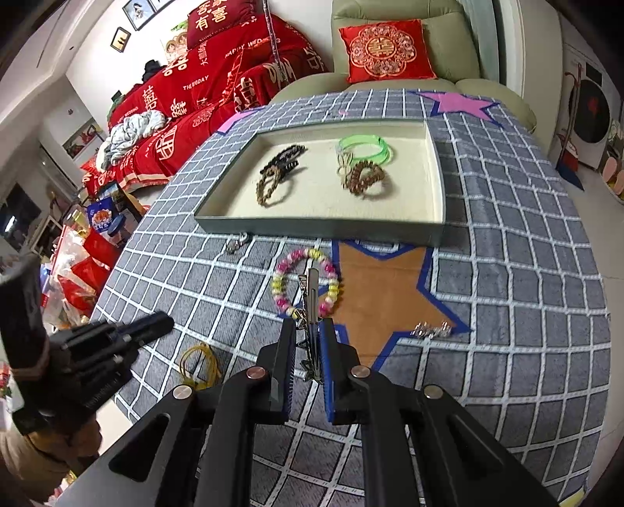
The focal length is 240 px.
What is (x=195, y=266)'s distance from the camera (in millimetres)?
288

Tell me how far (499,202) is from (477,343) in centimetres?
17.4

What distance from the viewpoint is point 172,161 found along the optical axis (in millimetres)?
1347

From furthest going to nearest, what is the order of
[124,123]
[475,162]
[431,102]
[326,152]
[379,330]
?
[124,123]
[431,102]
[326,152]
[475,162]
[379,330]

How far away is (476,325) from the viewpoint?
157mm

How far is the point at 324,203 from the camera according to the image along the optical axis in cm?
27.4

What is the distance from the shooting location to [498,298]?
0.160m

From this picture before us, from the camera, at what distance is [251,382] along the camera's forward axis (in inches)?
2.95

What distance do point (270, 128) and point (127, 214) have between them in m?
0.648

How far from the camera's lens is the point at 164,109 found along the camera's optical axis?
5.070ft

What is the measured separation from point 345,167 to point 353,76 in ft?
3.145

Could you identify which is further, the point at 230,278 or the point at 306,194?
the point at 306,194

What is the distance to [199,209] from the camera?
0.981 ft

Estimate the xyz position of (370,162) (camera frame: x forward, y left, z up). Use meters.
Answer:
(0.268, -0.080, 0.127)

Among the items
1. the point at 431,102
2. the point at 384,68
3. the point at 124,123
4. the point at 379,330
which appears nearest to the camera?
the point at 379,330

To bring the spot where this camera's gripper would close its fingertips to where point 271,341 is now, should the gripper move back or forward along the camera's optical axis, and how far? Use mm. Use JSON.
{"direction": "forward", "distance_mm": 77}

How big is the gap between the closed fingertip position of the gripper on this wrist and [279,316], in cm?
9.4

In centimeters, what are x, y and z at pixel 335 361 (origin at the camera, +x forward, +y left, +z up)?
(8.8, -1.2, -3.7)

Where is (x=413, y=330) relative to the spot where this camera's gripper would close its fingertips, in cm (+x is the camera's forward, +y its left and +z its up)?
(4.6, -8.6, -1.5)

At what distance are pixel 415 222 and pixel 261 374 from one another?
0.559 feet

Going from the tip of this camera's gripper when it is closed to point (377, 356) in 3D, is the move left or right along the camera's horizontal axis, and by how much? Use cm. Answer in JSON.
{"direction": "right", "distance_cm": 5.5}

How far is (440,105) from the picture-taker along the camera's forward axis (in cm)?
35.4

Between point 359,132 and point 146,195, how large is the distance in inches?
88.24

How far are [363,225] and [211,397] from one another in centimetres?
18.4

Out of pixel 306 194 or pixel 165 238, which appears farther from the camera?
pixel 165 238

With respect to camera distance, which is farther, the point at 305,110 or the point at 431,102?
the point at 305,110

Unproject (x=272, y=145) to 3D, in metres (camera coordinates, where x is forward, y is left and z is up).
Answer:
(0.400, 0.062, 0.223)
